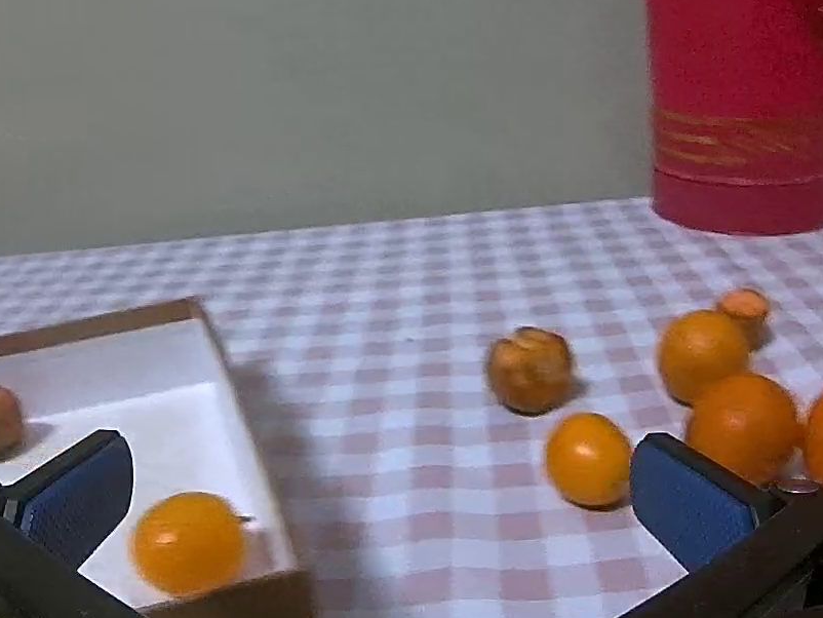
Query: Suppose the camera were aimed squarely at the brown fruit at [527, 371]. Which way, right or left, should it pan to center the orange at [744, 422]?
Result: right
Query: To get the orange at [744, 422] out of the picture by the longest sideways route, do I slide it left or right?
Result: left
